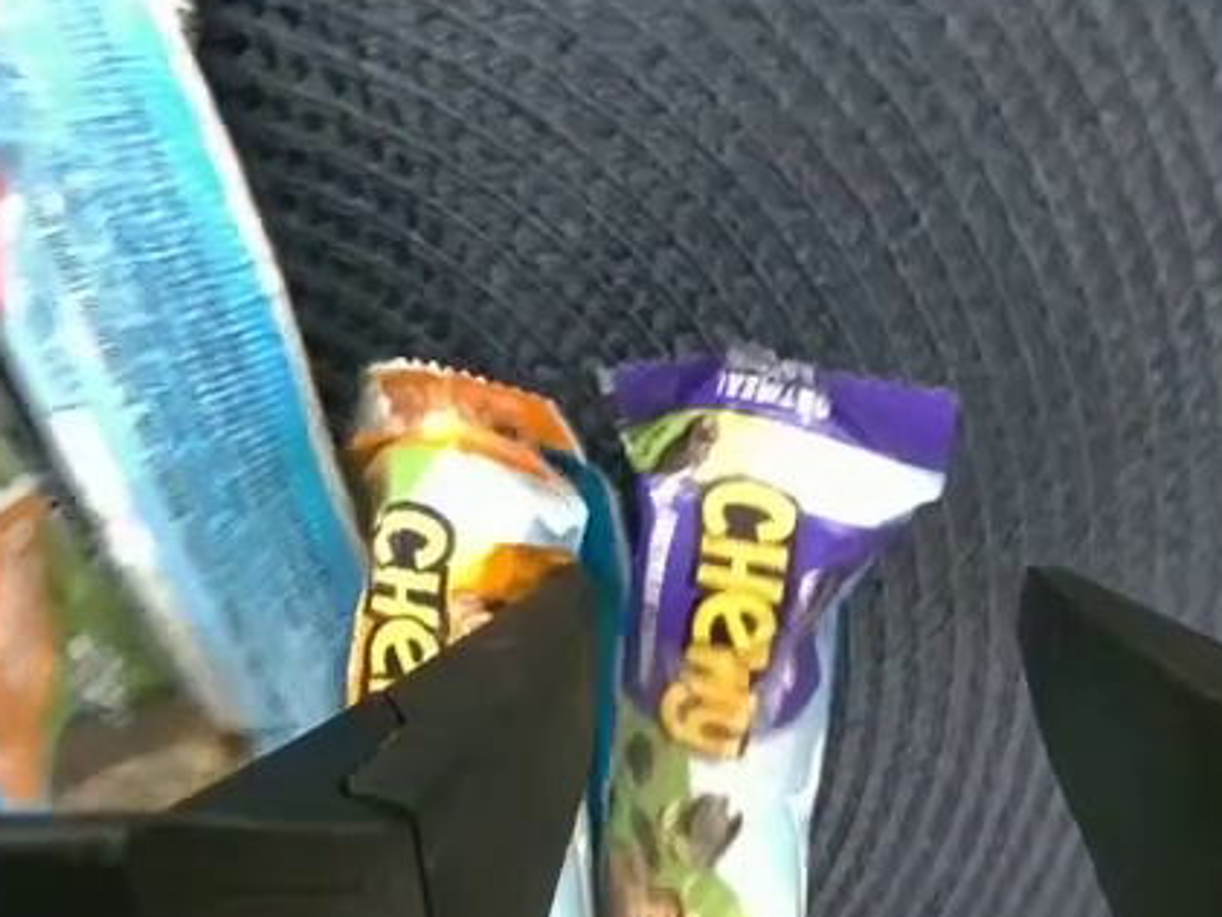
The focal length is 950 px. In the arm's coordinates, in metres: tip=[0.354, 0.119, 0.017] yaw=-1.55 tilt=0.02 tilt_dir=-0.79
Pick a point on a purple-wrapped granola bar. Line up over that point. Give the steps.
Purple-wrapped granola bar: at (747, 663)
Going straight down, the gripper lands at: (833, 612)
Offset right in the picture ≈ -0.010 m
Offset up in the picture ≈ -0.005 m
Picture right, in the arm's axes = (cos(yaw), sin(yaw)) = (cos(-1.55), sin(-1.55)) = (0.021, -1.000)
Picture up, in the arm's axes = (-sin(yaw), cos(yaw)) = (1.000, 0.021)
Move = offset right × picture right + offset up × picture up = -0.010 × (0.021, -1.000) + (-0.005) × (1.000, 0.021) = (-0.005, 0.010) m
Goal = tip + move = (0.354, 0.119) + (-0.005, 0.010) = (0.349, 0.129) m
Length of the move = √((-0.005)² + 0.010²) = 0.011 m
Already lined up (within 0.02 m)? 0.011 < 0.02, so yes
